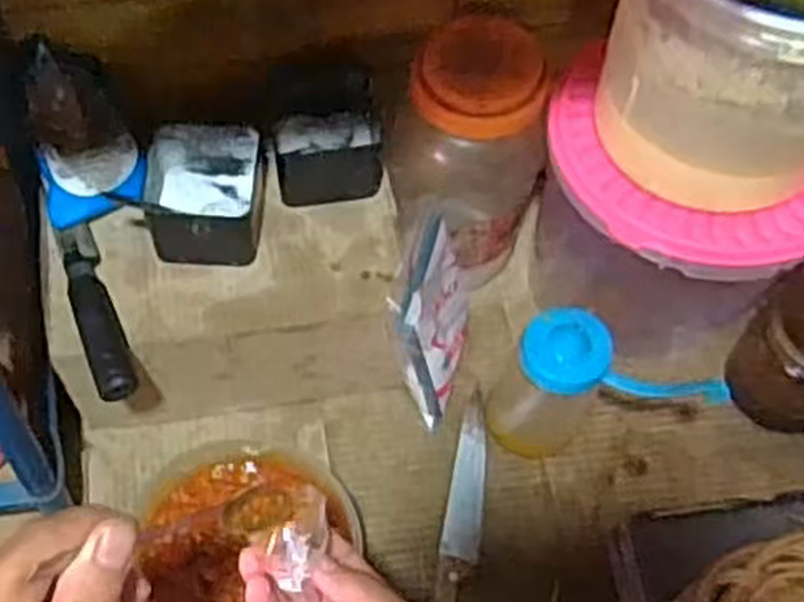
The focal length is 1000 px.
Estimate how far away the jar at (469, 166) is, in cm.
73.9
